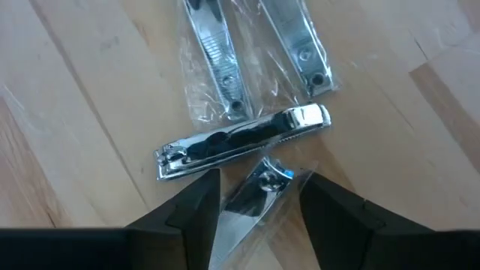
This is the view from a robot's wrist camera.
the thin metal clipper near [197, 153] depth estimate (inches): 4
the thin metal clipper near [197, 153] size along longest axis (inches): 3
